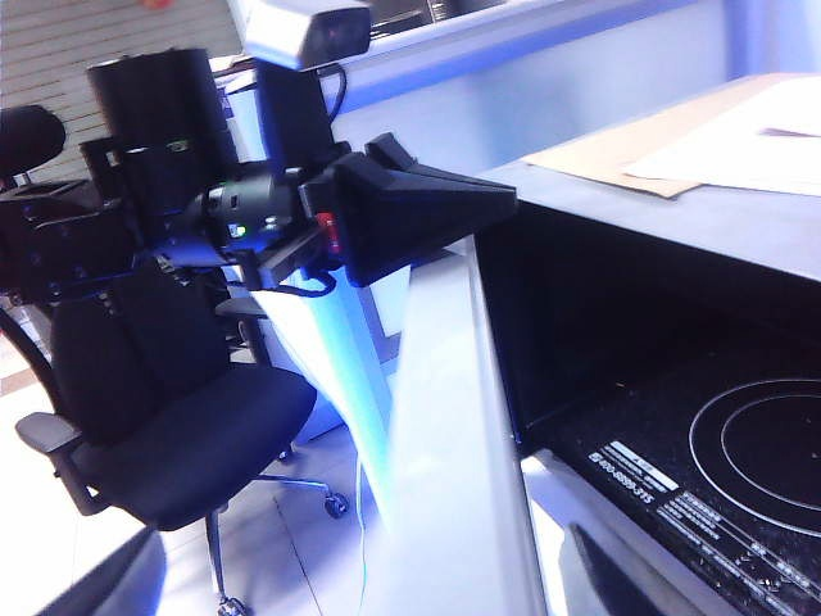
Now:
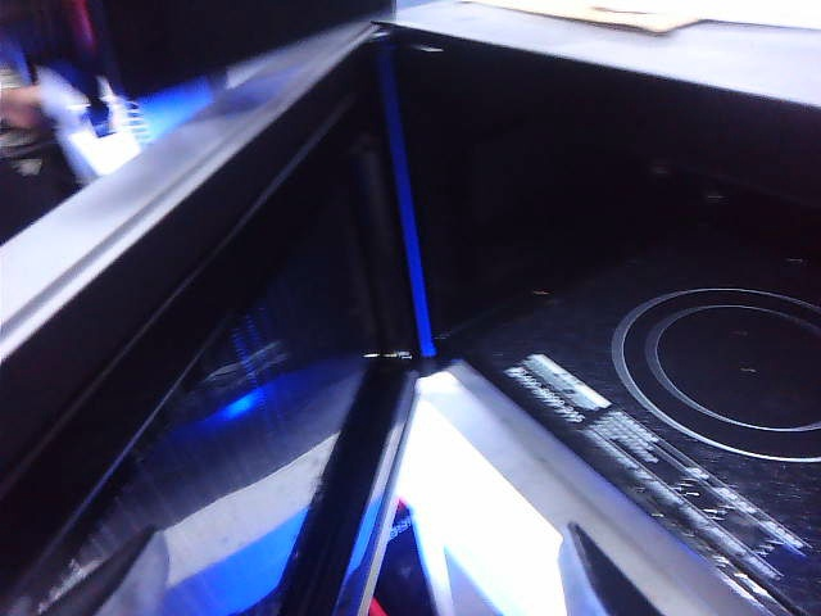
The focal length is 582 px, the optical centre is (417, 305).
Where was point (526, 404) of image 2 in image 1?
[603, 487]
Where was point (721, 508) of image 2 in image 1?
[777, 581]
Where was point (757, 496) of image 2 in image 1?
[811, 570]
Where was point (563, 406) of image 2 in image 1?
[636, 488]
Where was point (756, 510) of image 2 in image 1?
[809, 583]
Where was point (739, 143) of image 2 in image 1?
[716, 283]
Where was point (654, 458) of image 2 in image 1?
[716, 535]
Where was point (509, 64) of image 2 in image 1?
[560, 220]
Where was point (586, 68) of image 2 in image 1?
[611, 227]
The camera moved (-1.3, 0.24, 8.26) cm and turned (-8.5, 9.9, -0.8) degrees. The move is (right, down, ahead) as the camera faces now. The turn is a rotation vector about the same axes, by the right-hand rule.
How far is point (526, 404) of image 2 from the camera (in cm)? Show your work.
In image 1: (603, 487)
Lens distortion: small
With the camera's turn undone = (603, 487) rotated by (8.5, -9.9, 0.8) degrees = (491, 392)
Parallax in x = 491 − 526 = -35 px
Pixels from centre = 491 − 417 = 74 px
Depth = (focal length × move right − pixels from centre × move ahead) / parallax = (582 × (-1.3) − 74 × 8.26) / (-35) = (-756.6 − 611.24) / (-35) = -1367.84 / (-35) = 39.1 cm
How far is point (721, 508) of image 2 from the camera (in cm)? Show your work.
In image 1: (777, 581)
Lens distortion: small
With the camera's turn undone = (777, 581) rotated by (8.5, -9.9, 0.8) degrees = (633, 468)
Parallax in x = 633 − 721 = -88 px
Pixels from centre = 633 − 417 = 216 px
Depth = (focal length × move right − pixels from centre × move ahead) / parallax = (582 × (-1.3) − 216 × 8.26) / (-88) = (-756.6 − 1784.16) / (-88) = -2540.76 / (-88) = 28.9 cm
